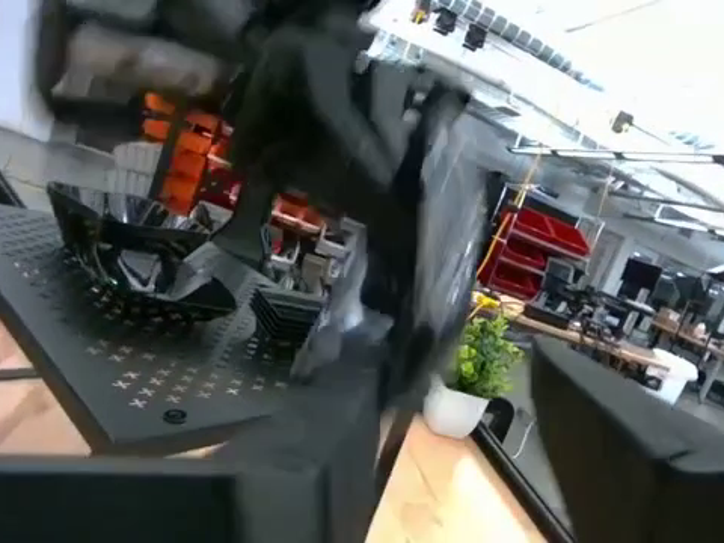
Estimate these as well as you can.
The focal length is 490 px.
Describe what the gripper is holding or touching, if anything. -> There is a blurry dark object with a shiny, clear-looking part near the gripper, but it's too blurred to tell whether the gripper is holding it.
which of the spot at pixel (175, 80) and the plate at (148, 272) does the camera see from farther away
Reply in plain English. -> It's the plate at (148, 272).
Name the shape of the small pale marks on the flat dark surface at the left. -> The small pale marks are shaped like crosses, or X's.
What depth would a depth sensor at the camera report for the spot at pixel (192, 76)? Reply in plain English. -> Roughly 6.9 inches.
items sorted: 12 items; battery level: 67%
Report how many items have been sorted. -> 12 items have been sorted.
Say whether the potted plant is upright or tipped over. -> The potted plant is standing upright.
